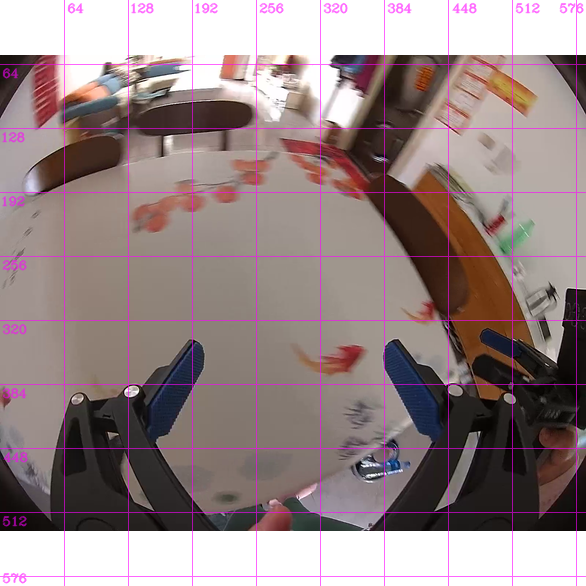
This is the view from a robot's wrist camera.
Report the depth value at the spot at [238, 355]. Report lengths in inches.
11.9
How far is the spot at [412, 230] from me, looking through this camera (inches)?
21.6
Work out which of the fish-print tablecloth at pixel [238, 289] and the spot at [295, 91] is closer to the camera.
fish-print tablecloth at pixel [238, 289]
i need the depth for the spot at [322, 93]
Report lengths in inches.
97.0
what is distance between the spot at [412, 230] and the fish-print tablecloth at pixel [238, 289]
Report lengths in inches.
19.0
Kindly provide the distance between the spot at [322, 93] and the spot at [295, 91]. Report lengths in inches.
31.0
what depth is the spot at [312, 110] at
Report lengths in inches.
110.6
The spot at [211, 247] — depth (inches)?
14.9
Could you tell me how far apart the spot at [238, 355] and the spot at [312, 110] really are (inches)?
150.8
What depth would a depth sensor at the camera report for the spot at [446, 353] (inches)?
15.9
